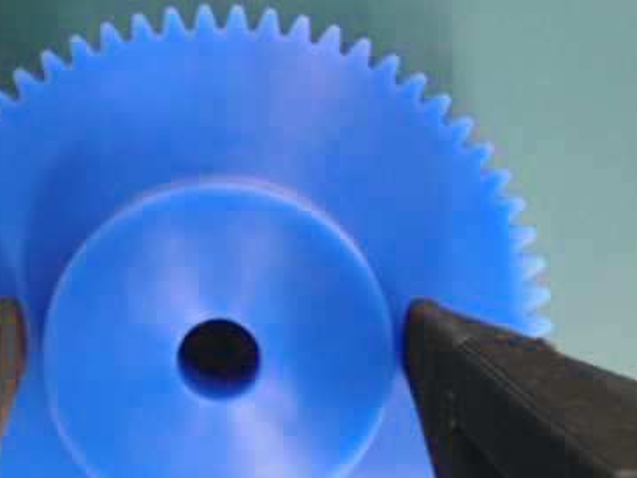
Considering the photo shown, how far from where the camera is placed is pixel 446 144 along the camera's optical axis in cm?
16.7

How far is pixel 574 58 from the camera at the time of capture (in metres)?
0.184

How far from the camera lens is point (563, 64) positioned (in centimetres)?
18.5

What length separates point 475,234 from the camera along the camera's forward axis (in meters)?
0.168

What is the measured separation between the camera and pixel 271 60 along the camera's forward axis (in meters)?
0.164

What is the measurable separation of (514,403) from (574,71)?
0.080 metres

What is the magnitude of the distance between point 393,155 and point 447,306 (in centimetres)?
2.4

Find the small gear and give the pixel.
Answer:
(220, 357)

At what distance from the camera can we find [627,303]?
184mm

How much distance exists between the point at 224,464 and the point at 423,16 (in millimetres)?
78

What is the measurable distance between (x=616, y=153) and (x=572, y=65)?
16 millimetres

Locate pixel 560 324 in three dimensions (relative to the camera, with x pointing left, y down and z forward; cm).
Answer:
(-3.9, 1.4, 18.3)

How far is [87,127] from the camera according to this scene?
160mm

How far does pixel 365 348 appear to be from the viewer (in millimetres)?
162

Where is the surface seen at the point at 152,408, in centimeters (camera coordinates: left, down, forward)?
(2.4, 2.5, 16.0)
